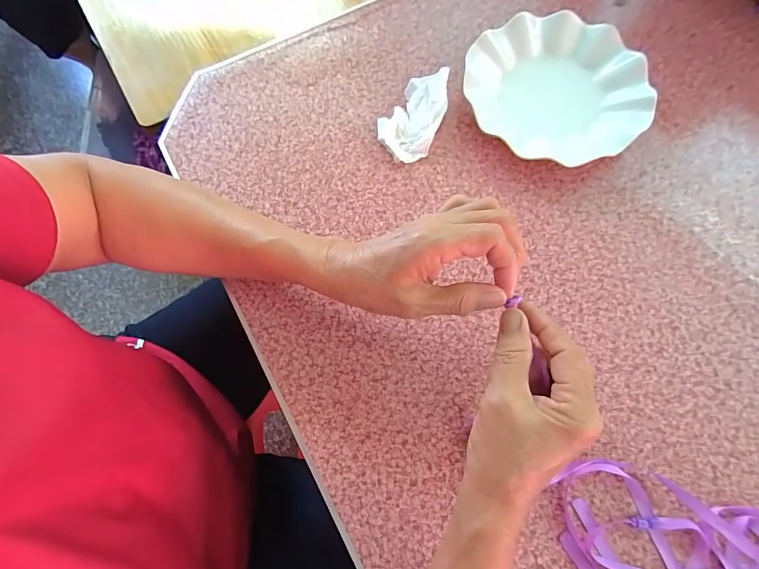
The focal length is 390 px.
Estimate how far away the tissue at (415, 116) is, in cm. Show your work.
Edges: (444, 66), (402, 162)
Real span: about 10.8 cm
Span in the image = sqrt((444 - 402)^2 + (162 - 66)^2) = 105 px
Depth = focal length * real span / span in the image = 390 * 10.8 / 105 = 40.1 cm
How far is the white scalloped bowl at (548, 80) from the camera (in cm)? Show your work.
Edges: (463, 93), (657, 95)
Real span: about 20.5 cm
Span in the image = sqrt((657 - 463)^2 + (95 - 93)^2) = 194 px
Depth = focal length * real span / span in the image = 390 * 20.5 / 194 = 41.2 cm
